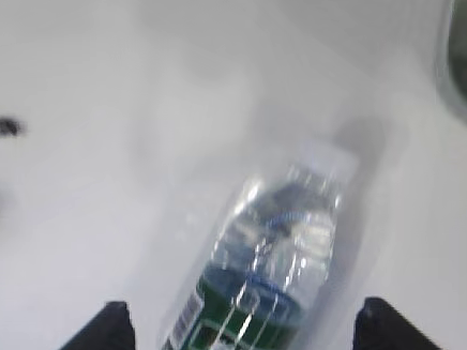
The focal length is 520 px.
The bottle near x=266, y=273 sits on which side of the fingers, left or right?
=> right
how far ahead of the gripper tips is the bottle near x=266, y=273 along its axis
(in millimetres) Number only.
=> 119
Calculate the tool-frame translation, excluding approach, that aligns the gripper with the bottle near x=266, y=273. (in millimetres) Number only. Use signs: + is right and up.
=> [15, -64]
